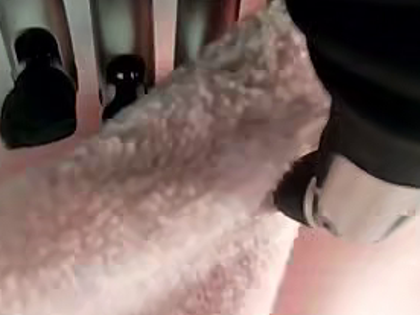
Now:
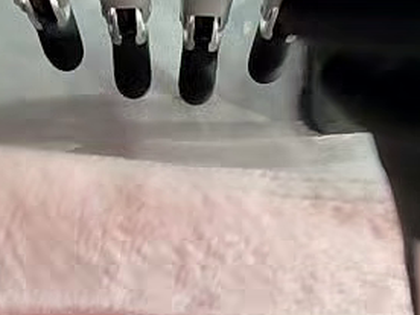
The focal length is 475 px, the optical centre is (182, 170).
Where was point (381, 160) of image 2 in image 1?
on the gripper
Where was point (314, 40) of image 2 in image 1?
on the gripper
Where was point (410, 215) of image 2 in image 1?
on the gripper
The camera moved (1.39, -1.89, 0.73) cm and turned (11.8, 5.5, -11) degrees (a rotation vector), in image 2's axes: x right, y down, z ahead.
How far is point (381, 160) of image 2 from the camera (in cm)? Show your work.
Match in image 1: it moves with the camera, so can't triangulate
Depth by eye: about 7.9 cm
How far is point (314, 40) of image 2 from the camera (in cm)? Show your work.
Match in image 1: it moves with the camera, so can't triangulate
Depth by eye: about 7.0 cm
